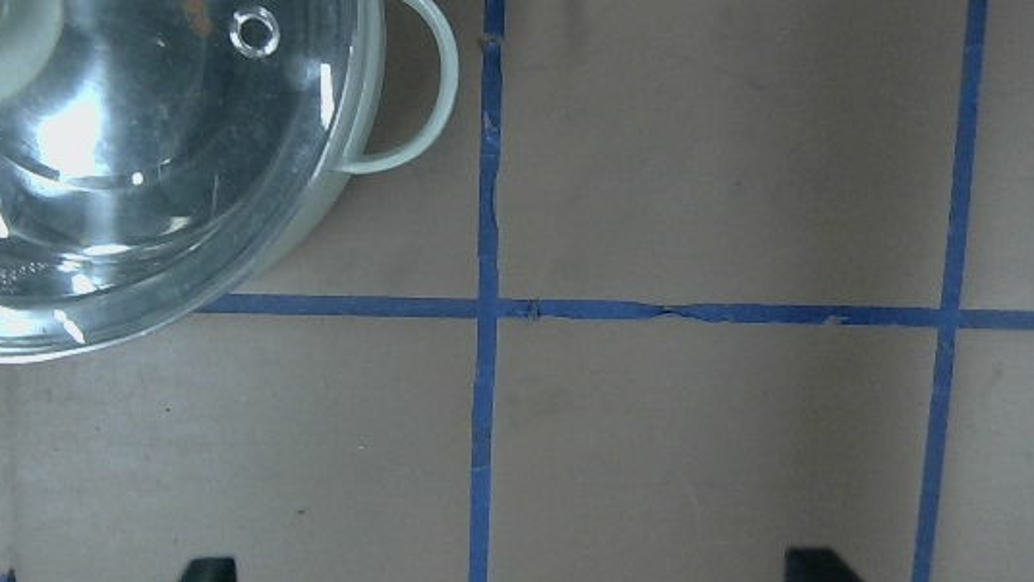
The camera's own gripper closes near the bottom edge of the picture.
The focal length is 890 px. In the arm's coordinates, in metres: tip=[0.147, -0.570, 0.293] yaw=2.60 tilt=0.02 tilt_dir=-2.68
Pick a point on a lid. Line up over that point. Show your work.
Lid: pixel (157, 140)
Where the gripper would land: (458, 318)
Offset right in the picture ≈ -0.127 m
Offset up in the picture ≈ 0.089 m
Picture right, in the arm's axes = (cos(yaw), sin(yaw)) = (cos(2.60), sin(2.60)) = (-0.857, 0.516)
Picture up, in the arm's axes = (-sin(yaw), cos(yaw)) = (-0.516, -0.857)
Move = offset right × picture right + offset up × picture up = -0.127 × (-0.857, 0.516) + 0.089 × (-0.516, -0.857) = (0.063, -0.142) m
Target = tip + move = (0.147, -0.570) + (0.063, -0.142) = (0.210, -0.712) m
Distance to move = √(0.063² + (-0.142)²) = 0.155 m
Lined up already (within 0.02 m)? 0.155 ≥ 0.02, so no
